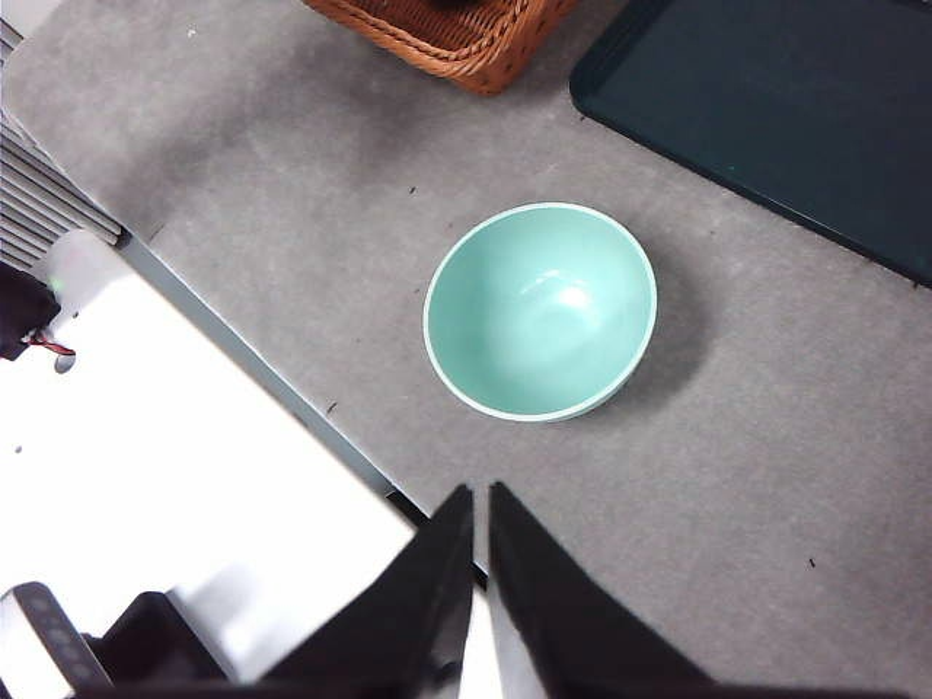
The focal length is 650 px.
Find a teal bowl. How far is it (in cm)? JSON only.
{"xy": [543, 310], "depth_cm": 38.2}
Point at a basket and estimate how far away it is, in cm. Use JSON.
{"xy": [453, 32], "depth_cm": 47.7}
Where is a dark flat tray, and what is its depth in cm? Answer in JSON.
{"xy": [792, 101], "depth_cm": 38.4}
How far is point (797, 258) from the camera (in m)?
0.356
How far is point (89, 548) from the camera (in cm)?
42.0
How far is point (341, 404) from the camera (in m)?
0.407
